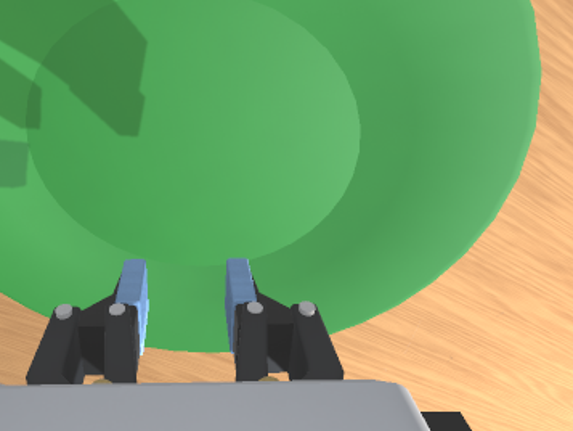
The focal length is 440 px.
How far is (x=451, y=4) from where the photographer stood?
0.138m

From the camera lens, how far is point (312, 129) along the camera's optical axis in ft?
0.592

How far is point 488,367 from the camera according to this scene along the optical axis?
33.3 centimetres

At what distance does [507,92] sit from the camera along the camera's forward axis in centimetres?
15.8

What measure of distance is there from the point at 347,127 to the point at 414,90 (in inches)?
1.11

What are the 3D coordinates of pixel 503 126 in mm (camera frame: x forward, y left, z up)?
(168, -73, 32)

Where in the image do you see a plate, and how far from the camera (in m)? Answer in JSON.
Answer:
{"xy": [196, 55], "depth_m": 0.152}

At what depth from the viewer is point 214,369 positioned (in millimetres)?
319

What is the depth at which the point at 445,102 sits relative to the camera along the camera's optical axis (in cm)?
16.6

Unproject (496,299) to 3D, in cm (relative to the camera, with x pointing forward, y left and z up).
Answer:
(27.9, -11.3, -4.5)

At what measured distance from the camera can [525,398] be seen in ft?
1.202

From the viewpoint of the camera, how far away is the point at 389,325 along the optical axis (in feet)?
0.956
